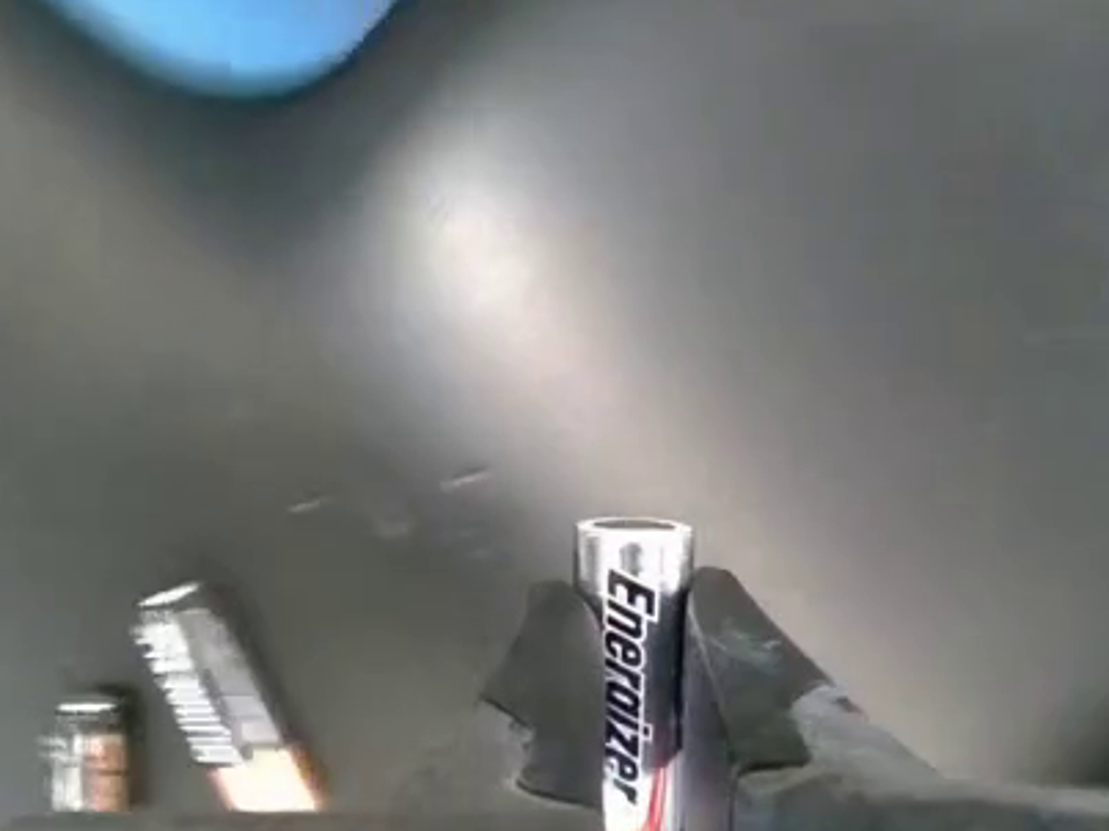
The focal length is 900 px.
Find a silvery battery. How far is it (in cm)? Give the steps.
Pixel: (89, 736)
Opposite edges: (45, 751), (127, 751)
Size in the image = 127 - 45 = 82 px
True size ~ 1.4 cm
Depth = focal length * true size / size in the image = 900 * 1.4 / 82 = 15.4 cm
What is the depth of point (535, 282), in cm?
16.2
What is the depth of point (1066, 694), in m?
0.179
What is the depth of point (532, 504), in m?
0.163
